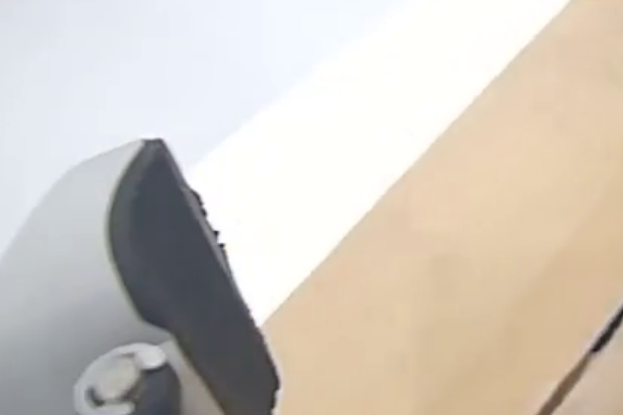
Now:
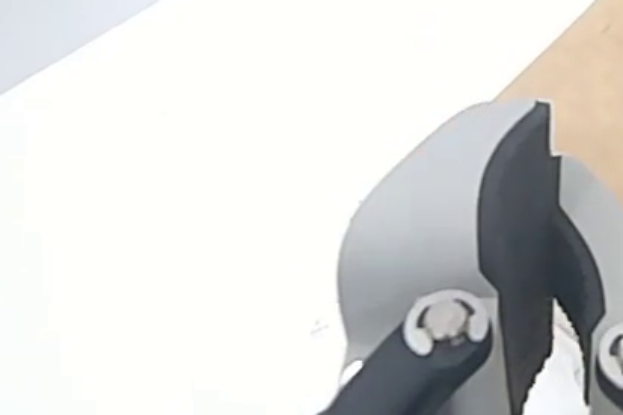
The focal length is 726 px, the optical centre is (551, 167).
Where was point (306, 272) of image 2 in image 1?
out of view
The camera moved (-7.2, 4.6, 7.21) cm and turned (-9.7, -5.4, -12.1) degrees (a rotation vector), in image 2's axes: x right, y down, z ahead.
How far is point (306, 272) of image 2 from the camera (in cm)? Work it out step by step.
Match in image 1: out of view, so can't triangulate
Depth ≈ 39.4 cm
